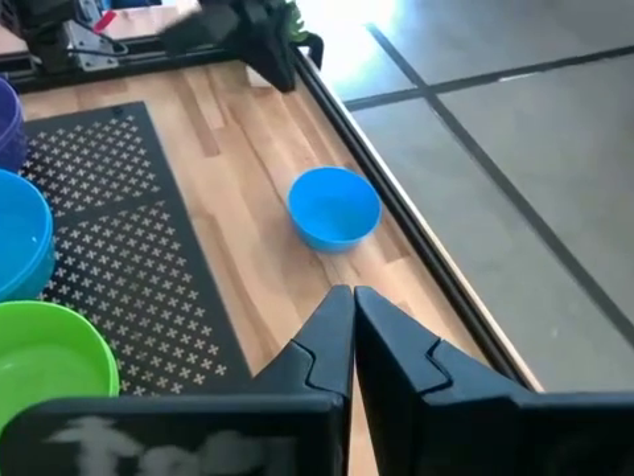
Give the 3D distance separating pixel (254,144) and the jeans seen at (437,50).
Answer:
not in the image
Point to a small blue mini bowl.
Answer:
(333,209)
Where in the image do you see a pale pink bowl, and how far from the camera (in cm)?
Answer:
not in the image
